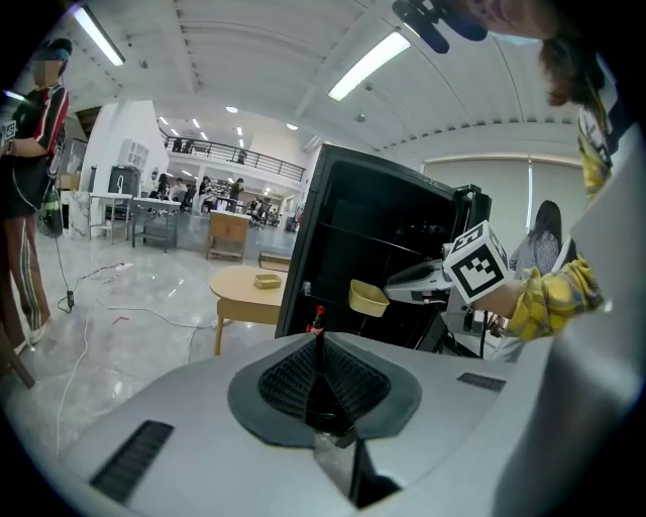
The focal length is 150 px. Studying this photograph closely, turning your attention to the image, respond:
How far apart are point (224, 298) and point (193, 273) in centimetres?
137.7

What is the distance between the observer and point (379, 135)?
2.268 m

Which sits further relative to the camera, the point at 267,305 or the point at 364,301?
the point at 267,305

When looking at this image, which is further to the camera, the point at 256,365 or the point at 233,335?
the point at 233,335

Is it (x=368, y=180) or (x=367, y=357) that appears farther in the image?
(x=368, y=180)

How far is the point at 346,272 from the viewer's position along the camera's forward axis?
0.583m

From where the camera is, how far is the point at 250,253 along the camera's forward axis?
2.647 meters

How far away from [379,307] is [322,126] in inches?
123.22

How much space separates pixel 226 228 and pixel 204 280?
87.3 centimetres

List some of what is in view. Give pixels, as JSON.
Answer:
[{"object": "container", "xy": [368, 297]}]

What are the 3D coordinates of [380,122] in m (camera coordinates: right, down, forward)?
(0.958, -2.220, 1.910)

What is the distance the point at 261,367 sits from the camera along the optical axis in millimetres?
62

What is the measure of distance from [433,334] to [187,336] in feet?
4.193

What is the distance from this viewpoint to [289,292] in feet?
1.135

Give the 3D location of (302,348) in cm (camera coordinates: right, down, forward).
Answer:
(-1.2, 5.8, 8.9)

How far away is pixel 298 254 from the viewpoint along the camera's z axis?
0.328 m

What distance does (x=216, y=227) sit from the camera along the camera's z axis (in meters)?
1.945

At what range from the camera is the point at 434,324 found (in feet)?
0.943
